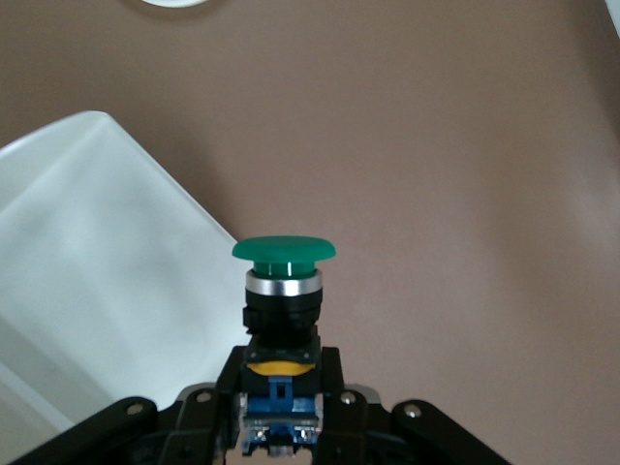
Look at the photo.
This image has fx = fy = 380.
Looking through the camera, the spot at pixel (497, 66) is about 44 centimetres away.
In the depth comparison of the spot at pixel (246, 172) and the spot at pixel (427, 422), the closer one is the spot at pixel (427, 422).
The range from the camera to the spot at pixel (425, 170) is 43 centimetres.
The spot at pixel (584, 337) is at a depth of 45 centimetres.
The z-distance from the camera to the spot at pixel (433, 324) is 43 centimetres.
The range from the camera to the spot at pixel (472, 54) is 44 centimetres.
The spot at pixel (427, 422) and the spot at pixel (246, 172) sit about 35 centimetres from each other.
